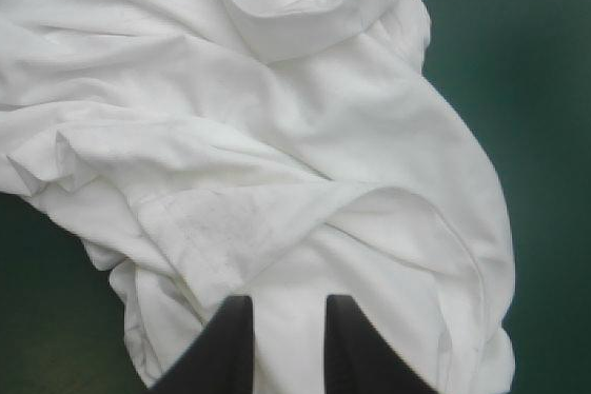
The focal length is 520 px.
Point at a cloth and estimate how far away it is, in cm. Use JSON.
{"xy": [242, 134], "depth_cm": 28.4}
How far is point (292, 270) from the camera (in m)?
0.279
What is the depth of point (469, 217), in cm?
29.5
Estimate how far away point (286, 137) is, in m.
0.288
